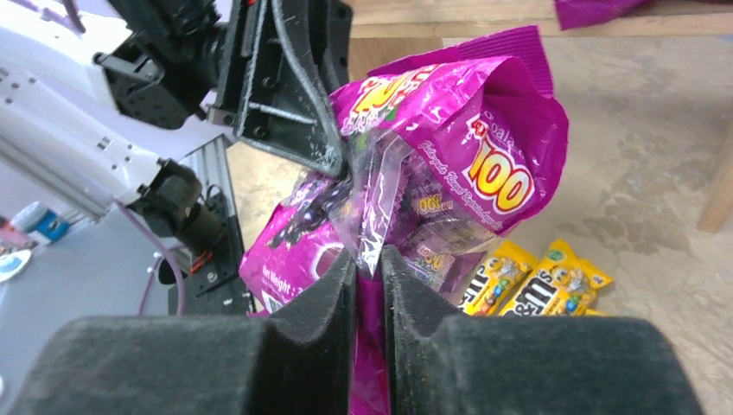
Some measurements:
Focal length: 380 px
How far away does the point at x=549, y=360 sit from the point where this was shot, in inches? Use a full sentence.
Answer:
The distance from the camera to the point at x=549, y=360 is 1.3 inches.
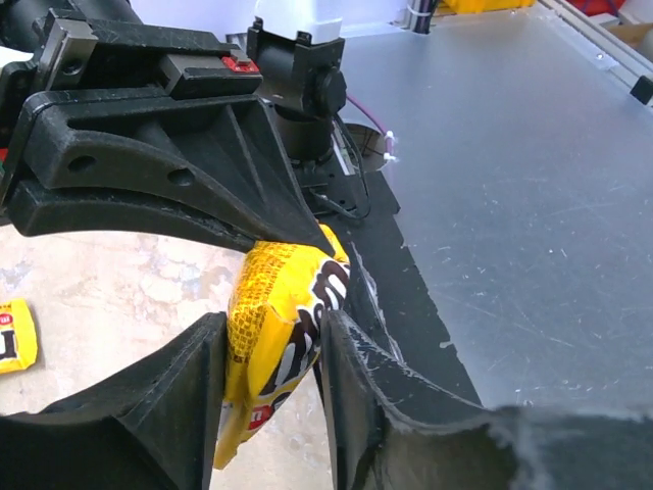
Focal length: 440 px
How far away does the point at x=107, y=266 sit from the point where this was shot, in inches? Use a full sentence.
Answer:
The distance from the camera to the point at x=107, y=266 is 15.5 inches.
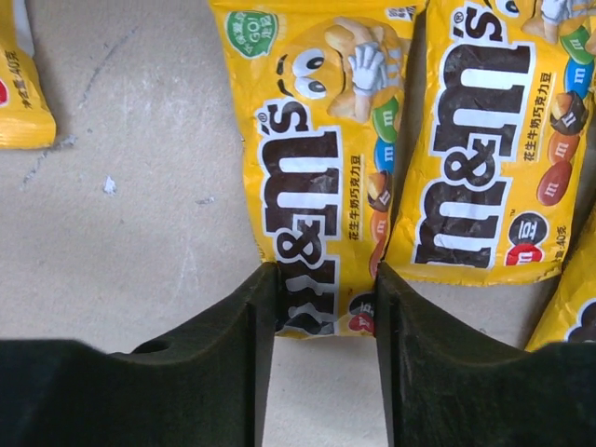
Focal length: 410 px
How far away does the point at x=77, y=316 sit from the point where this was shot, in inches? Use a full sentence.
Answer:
The distance from the camera to the point at x=77, y=316 is 6.6 inches.
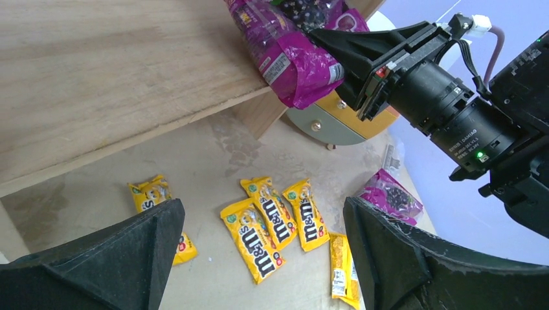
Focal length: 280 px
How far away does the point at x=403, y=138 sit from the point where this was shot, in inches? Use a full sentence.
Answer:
The distance from the camera to the point at x=403, y=138 is 33.6 inches.
